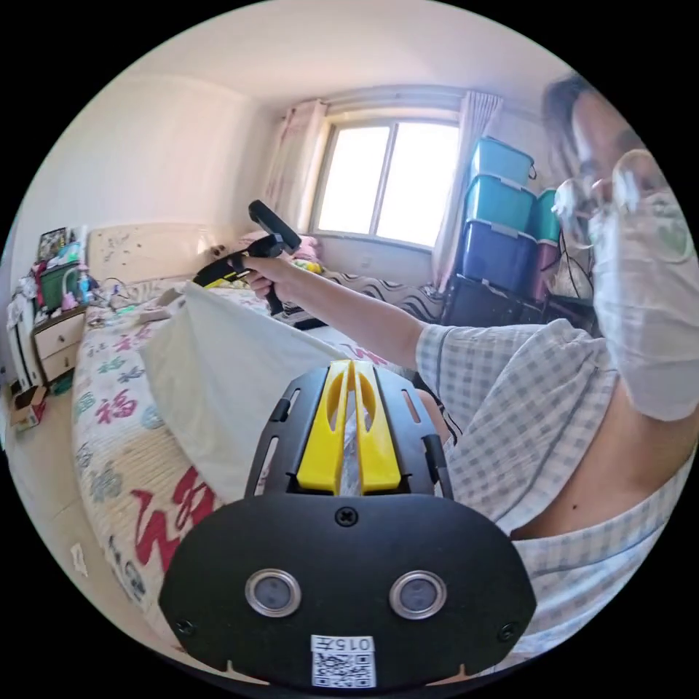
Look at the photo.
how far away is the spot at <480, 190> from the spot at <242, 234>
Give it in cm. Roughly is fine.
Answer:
My estimate is 255 centimetres.
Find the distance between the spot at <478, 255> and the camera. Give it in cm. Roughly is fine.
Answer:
It's roughly 91 centimetres from the lens.
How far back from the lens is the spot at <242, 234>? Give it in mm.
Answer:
The spot at <242, 234> sits about 2087 millimetres away.
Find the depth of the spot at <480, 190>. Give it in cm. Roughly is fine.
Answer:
It's roughly 77 centimetres from the lens.
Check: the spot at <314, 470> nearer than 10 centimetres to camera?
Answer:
yes
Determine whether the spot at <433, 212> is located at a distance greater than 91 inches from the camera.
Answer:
no
